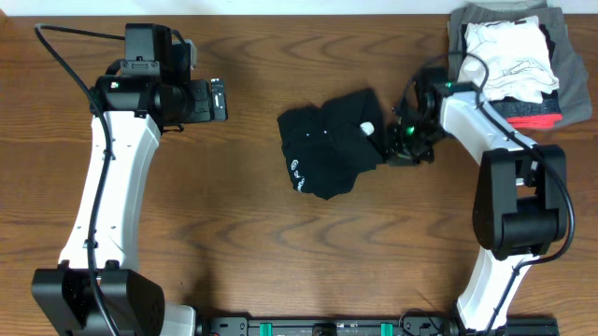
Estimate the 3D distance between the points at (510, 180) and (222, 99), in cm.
43.4
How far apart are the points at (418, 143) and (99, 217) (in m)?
0.579
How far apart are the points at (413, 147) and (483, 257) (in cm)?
28.8
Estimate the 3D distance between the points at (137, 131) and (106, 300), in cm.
18.1
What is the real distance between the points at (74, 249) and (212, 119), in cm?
33.1
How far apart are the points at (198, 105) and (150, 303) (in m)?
0.325
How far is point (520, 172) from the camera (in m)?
0.538
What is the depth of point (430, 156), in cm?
85.6
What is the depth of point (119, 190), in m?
0.442
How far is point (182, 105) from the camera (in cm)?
63.0
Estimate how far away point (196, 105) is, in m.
0.673
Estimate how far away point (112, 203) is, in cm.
43.6
